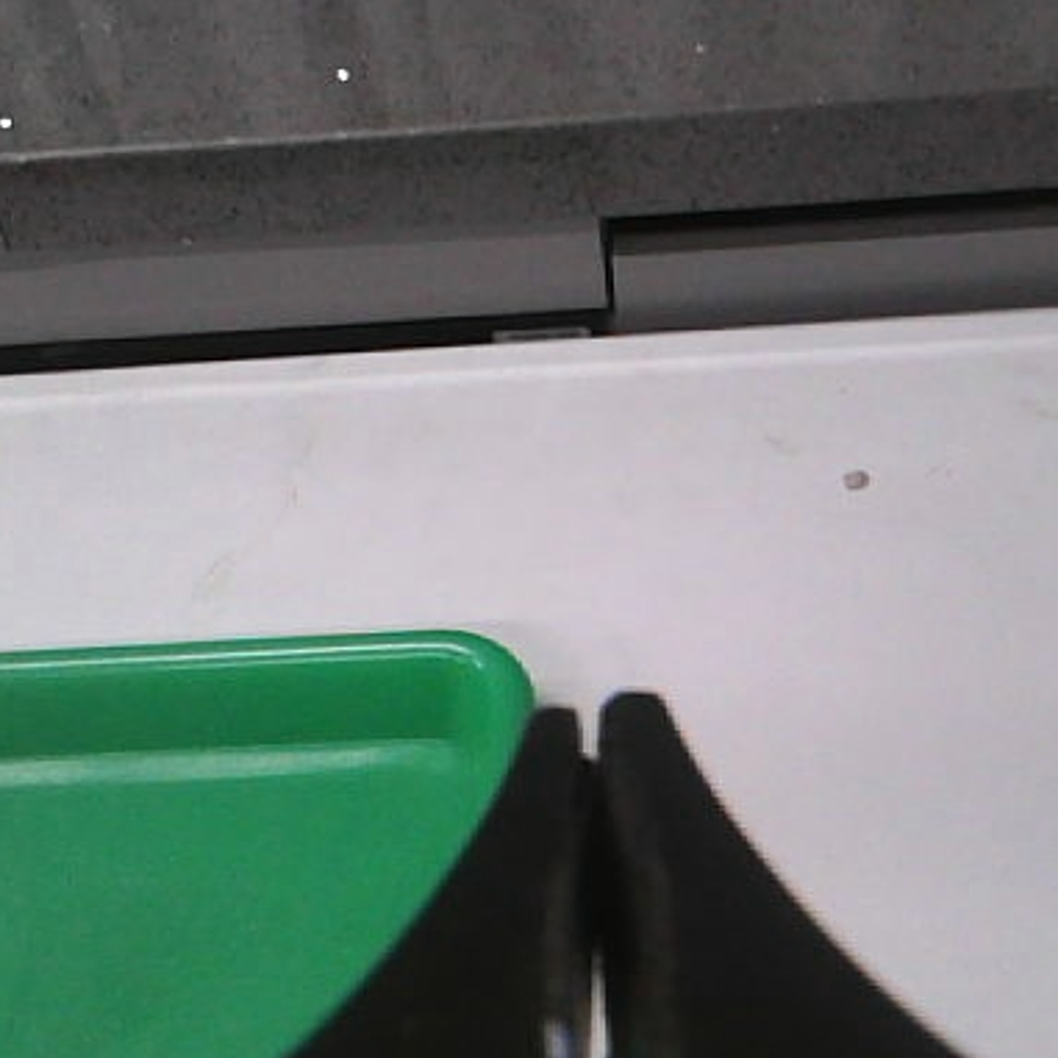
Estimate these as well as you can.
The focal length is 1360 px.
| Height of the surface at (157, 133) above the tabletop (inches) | 4 |
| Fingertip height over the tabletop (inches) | 9 |
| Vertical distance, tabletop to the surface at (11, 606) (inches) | 0 |
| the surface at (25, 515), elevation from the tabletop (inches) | 0 |
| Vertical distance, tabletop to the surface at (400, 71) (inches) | 4 |
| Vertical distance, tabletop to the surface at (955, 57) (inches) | 4 |
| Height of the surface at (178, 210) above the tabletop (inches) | 3 |
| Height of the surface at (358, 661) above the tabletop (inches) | 1 |
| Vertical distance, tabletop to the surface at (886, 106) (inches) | 4 |
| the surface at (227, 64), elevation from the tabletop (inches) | 4 |
